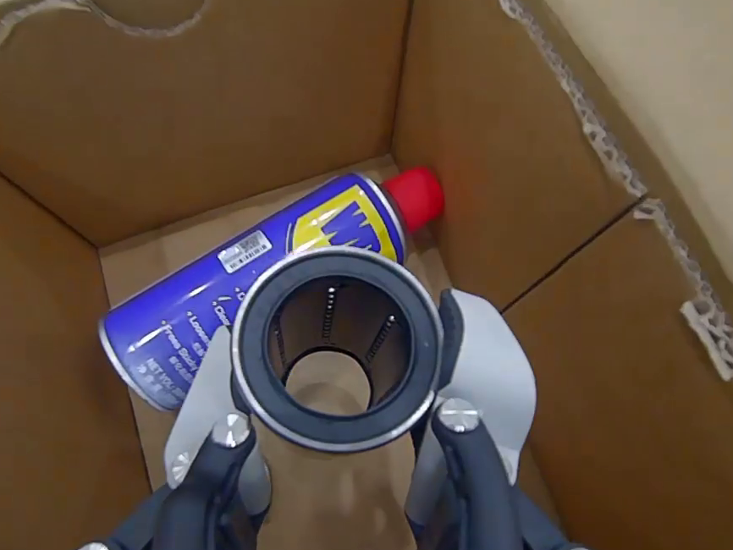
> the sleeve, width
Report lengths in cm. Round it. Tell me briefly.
Maybe 5 cm.
